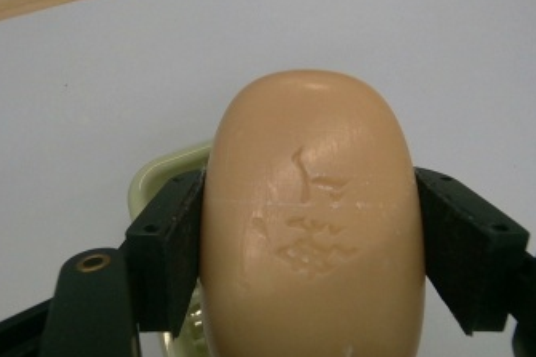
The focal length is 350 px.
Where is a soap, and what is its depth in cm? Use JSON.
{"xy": [311, 242], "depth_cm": 7.4}
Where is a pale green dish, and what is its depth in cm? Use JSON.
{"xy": [181, 346], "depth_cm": 13.0}
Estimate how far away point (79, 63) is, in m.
0.241
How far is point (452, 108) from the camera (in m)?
0.218
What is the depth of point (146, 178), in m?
0.161
